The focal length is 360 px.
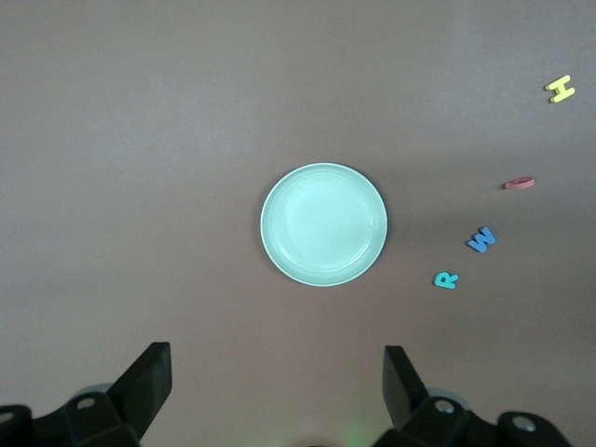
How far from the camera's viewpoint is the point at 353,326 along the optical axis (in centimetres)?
63.3

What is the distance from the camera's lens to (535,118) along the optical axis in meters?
0.557

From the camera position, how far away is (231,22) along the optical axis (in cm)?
52.9

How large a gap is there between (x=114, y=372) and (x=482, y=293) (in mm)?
674

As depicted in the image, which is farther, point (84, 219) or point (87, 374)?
point (87, 374)

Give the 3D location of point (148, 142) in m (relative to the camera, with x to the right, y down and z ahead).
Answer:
(-0.240, -0.133, 0.567)

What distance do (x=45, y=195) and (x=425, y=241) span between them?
0.630 meters

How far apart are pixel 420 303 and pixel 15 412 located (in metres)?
0.601

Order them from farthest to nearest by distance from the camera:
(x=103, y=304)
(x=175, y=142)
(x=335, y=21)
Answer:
(x=103, y=304)
(x=175, y=142)
(x=335, y=21)

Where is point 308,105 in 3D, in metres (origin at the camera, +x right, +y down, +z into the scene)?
(0.012, -0.187, 0.554)

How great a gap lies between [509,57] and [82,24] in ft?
2.097

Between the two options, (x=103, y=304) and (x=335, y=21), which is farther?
(x=103, y=304)

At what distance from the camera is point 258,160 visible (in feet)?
1.877

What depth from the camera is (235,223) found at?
1.948ft

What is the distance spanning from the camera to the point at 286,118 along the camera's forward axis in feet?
1.831

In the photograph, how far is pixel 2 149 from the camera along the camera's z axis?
0.570 metres

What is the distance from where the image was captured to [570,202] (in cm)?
58.4

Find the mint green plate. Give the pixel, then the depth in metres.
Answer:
(323, 223), 0.588 metres
